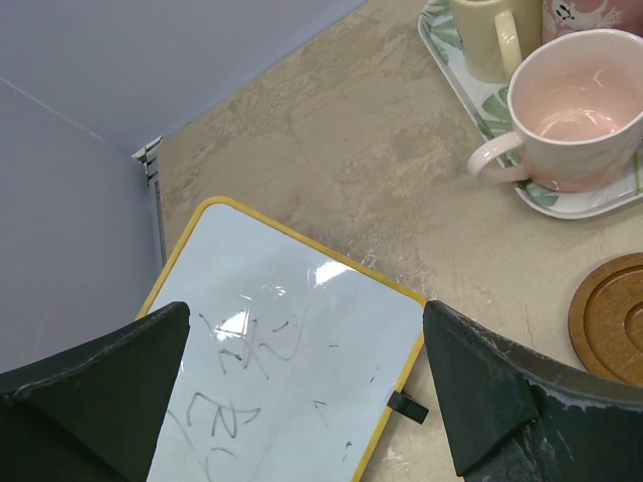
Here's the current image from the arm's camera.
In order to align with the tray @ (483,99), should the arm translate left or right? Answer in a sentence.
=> To center on the tray @ (483,99), the arm must translate right.
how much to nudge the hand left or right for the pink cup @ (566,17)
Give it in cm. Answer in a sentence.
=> Taken left-right from the claw, the pink cup @ (566,17) is located 17.7 cm to the right.
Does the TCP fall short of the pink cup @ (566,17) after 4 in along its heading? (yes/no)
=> yes
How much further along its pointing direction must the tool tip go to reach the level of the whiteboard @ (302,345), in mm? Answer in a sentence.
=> Along where the gripper points, the separation between its tips and the whiteboard @ (302,345) is 68 mm.
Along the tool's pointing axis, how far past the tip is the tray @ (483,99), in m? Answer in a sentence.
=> The forward offset of the tray @ (483,99) from the gripper's fingertips along the gripper's pointing direction is 0.281 m.
